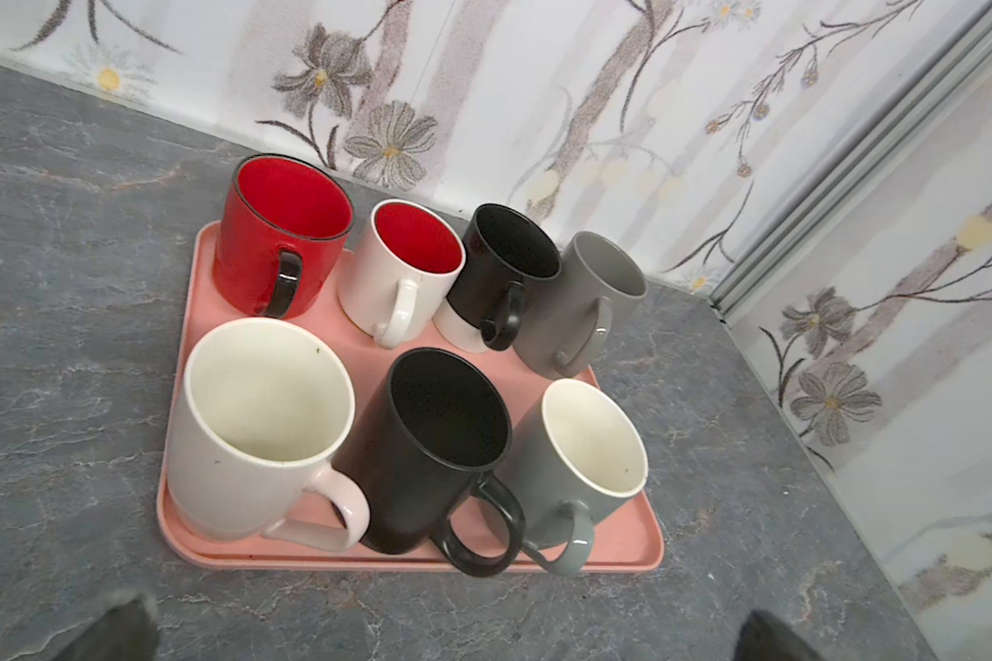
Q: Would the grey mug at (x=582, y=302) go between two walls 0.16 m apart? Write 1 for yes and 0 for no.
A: 1
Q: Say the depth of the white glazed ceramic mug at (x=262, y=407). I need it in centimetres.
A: 33.2 cm from the camera.
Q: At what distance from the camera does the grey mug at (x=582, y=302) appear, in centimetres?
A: Its depth is about 50.5 cm.
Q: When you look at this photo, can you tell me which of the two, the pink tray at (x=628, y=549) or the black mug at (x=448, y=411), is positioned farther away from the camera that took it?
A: Looks like the pink tray.
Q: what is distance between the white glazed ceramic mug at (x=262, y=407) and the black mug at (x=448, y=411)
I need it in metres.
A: Best guess: 0.118 m.
